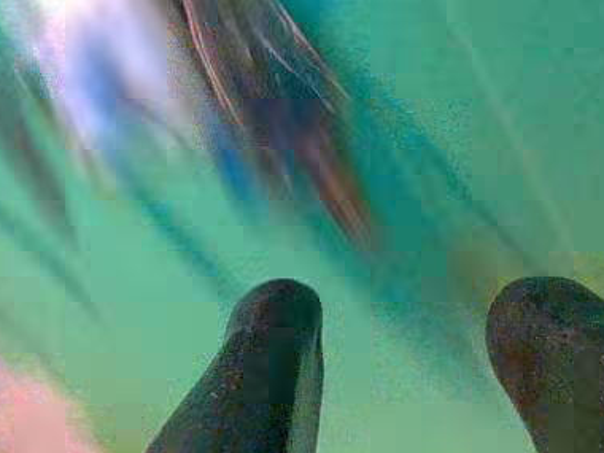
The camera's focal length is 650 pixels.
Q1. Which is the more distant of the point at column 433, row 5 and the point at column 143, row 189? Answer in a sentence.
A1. The point at column 143, row 189 is farther.

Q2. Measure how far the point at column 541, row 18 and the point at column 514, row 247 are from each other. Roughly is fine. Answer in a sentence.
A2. I get 4 cm.

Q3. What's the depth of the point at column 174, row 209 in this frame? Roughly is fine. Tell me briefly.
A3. Roughly 16 cm from the viewpoint.

